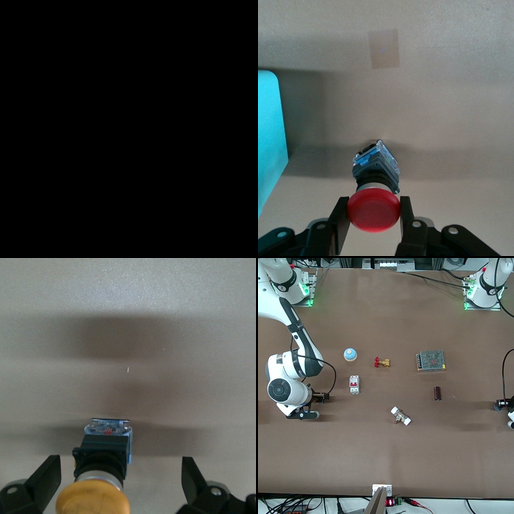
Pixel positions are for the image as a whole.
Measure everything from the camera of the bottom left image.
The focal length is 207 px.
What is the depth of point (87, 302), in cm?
14.3
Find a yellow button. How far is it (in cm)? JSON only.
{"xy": [93, 504], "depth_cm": 9.6}
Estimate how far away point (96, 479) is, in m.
0.103
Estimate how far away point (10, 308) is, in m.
0.143
